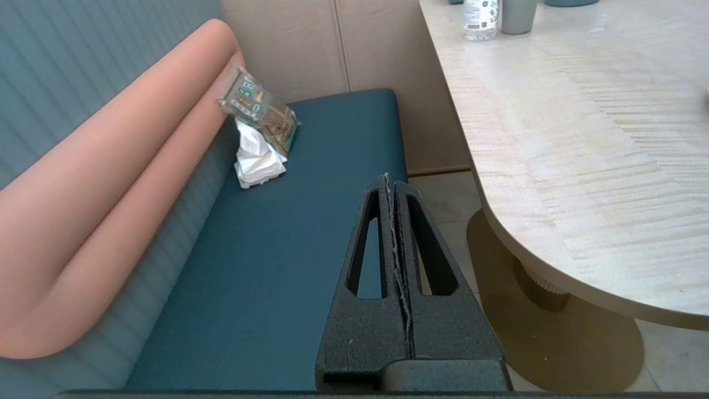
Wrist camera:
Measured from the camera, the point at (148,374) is 63.1 centimeters away.
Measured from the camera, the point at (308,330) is 64.1 centimeters away.
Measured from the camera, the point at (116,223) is 58.2 centimeters away.
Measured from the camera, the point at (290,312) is 67.6 centimeters away.
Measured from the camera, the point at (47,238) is 47.3 centimeters away.
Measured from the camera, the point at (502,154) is 44.7 centimeters away.
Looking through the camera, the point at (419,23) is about 125.6 centimeters away.
